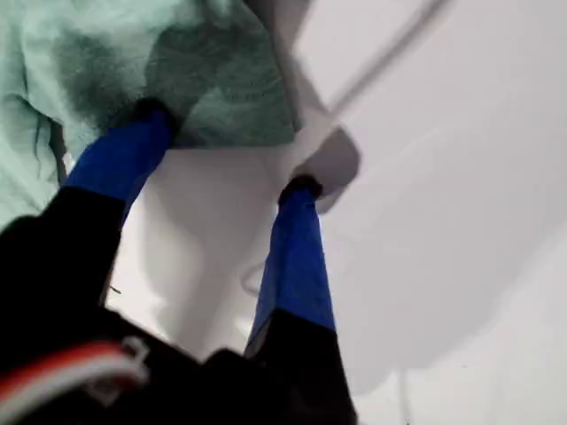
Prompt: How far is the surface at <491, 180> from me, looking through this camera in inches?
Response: 6.0 inches

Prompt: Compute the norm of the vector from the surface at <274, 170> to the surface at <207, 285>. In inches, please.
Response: 3.4 inches

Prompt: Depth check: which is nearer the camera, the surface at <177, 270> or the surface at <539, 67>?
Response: the surface at <539, 67>

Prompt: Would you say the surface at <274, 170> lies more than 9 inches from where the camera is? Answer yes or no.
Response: no

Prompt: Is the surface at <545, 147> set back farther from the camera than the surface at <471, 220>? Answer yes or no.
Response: no

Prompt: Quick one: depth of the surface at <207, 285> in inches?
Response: 8.8 inches

